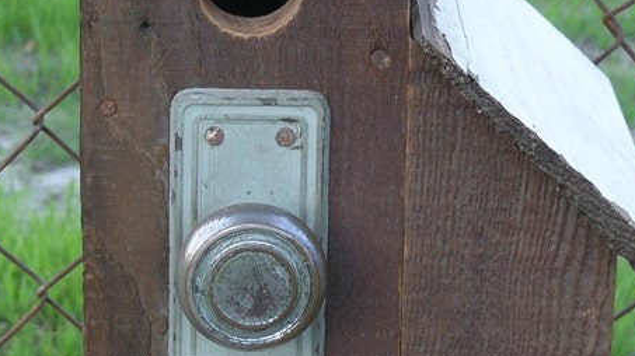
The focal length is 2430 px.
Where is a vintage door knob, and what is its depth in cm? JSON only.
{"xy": [251, 276], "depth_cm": 95.1}
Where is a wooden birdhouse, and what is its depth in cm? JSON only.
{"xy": [317, 81], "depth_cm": 95.8}
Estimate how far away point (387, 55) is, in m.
0.96
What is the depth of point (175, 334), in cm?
98.9
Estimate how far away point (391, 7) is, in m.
0.95
